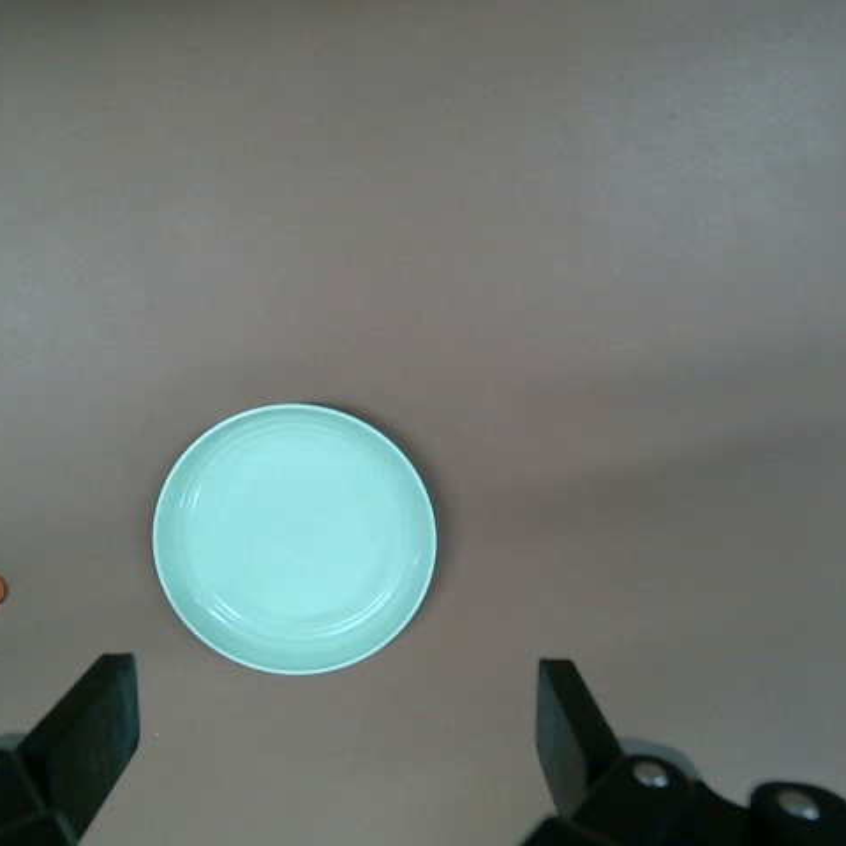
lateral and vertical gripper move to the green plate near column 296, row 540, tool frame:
left by 5.3 cm, down by 6.2 cm
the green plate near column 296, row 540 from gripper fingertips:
33.8 cm
